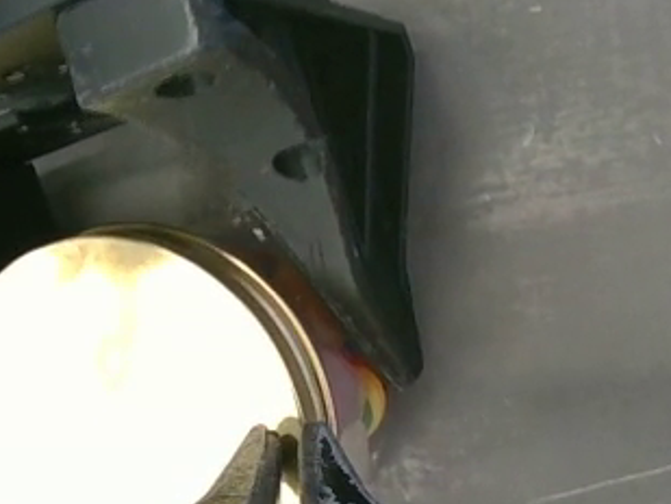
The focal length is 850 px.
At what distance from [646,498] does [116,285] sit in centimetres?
12.7

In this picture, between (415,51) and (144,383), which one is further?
(415,51)

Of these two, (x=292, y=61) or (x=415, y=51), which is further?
(x=415, y=51)

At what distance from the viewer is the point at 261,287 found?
163 millimetres

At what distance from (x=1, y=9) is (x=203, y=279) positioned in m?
0.058

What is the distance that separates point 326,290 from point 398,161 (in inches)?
1.68

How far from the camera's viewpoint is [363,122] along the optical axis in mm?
182

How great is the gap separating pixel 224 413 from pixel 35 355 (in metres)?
0.042

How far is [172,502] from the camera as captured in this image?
0.157m

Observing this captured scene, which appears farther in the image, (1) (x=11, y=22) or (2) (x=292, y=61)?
(2) (x=292, y=61)

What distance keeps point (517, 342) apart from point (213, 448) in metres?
0.081

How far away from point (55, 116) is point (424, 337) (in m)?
0.100

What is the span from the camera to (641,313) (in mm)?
191

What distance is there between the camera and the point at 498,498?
0.203m

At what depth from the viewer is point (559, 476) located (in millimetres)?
198

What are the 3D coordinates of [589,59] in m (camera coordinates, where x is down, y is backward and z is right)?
(-0.042, -0.193, 0.056)

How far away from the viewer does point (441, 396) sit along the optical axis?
20.7cm

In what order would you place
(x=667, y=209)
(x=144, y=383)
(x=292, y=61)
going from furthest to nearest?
(x=667, y=209) → (x=144, y=383) → (x=292, y=61)

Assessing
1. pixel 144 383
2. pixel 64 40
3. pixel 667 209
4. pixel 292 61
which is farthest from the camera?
pixel 667 209

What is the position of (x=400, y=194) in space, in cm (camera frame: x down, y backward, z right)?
(-1.3, -20.3, 1.5)

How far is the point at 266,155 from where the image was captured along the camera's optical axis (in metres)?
0.143

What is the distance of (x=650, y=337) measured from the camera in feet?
0.624

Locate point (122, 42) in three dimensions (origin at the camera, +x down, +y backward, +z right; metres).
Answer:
(-0.026, -0.110, -0.027)
